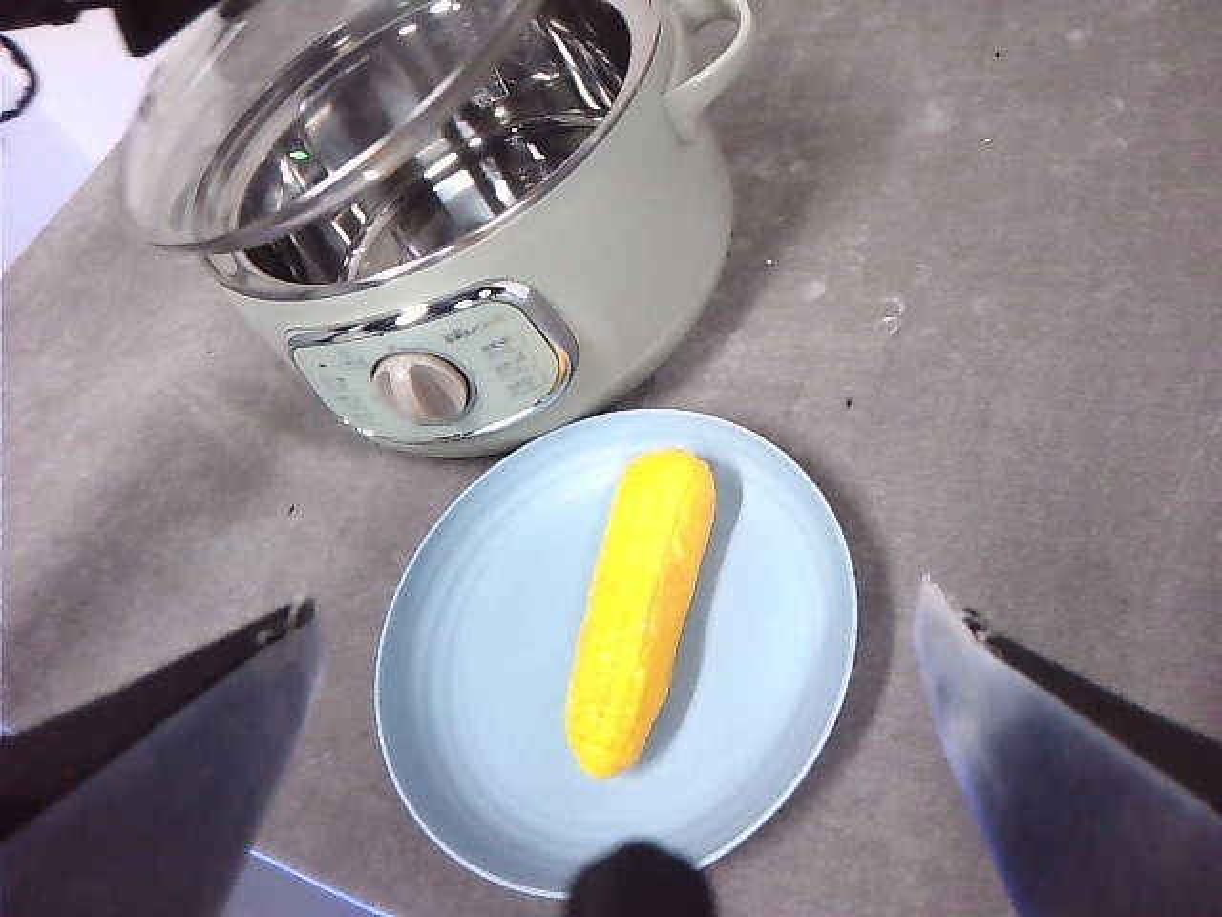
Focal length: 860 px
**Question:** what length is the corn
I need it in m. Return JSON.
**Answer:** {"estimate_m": 0.131}

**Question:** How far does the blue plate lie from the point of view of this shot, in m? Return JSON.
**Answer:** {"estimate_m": 0.322}

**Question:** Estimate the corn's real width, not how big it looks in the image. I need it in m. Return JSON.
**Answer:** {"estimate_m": 0.038}

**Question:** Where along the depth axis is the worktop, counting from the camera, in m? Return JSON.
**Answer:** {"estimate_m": 0.367}

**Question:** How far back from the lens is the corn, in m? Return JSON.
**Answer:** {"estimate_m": 0.321}

